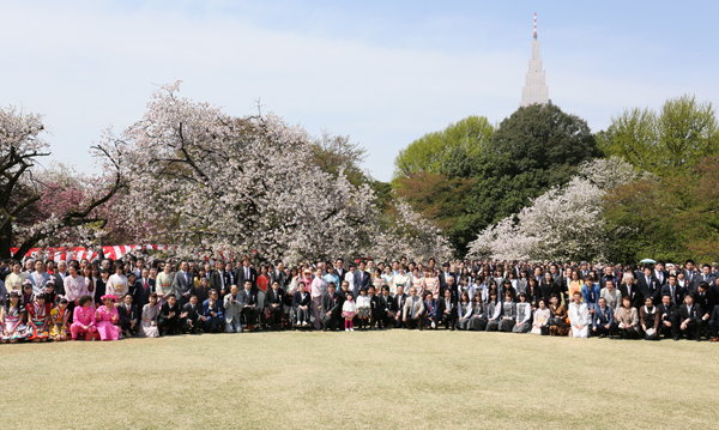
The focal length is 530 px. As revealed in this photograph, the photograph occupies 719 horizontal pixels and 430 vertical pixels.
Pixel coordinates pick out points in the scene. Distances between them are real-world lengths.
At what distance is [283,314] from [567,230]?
22.5 meters

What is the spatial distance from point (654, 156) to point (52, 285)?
3774 cm

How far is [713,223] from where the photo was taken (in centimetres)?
2375

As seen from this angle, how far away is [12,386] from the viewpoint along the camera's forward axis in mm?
6332

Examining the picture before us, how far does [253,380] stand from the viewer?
680 cm

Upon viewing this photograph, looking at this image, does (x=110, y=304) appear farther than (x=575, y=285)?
No

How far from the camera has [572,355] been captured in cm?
904

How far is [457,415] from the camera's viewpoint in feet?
17.5

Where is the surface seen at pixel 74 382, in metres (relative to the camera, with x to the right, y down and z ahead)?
(-3.50, 2.06, 6.55)

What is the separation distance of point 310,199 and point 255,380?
34.8 feet

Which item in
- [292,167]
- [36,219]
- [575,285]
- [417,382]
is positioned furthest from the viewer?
[36,219]

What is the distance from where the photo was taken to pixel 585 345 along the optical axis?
33.7 feet

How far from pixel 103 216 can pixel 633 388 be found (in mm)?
26667

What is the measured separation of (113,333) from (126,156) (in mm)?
9096

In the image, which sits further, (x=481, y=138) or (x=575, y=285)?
(x=481, y=138)

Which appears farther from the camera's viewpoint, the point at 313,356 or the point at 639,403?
the point at 313,356

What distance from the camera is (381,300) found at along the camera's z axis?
13.2 metres

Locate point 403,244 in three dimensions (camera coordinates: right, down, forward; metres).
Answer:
(1.58, 1.08, 19.22)

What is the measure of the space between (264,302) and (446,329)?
4.39m

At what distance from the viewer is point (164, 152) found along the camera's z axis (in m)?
18.1

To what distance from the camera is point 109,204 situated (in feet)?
86.9

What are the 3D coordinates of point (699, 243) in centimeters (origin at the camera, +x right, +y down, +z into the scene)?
(1437, 122, 2255)

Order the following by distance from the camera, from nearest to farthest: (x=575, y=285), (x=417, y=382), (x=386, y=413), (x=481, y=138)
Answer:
(x=386, y=413), (x=417, y=382), (x=575, y=285), (x=481, y=138)
